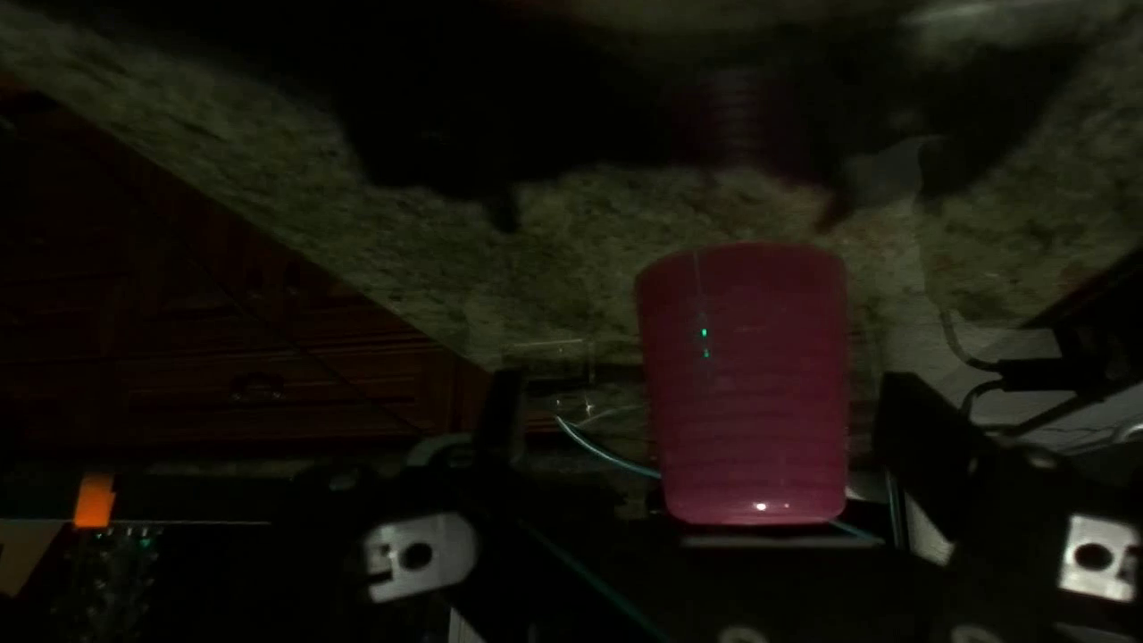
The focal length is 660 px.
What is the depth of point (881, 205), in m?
0.188
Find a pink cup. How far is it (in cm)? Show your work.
Location: (746, 385)
Edge pixels: (647, 387), (848, 381)
Size in pixels = sqrt((848 - 647)**2 + (387 - 381)**2) = 201 px
Actual size ~ 6.5 cm
Depth = focal length * actual size / size in pixels = 660 * 6.5 / 201 = 21.3 cm
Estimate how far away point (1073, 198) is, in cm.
18.1
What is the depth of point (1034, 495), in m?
0.099
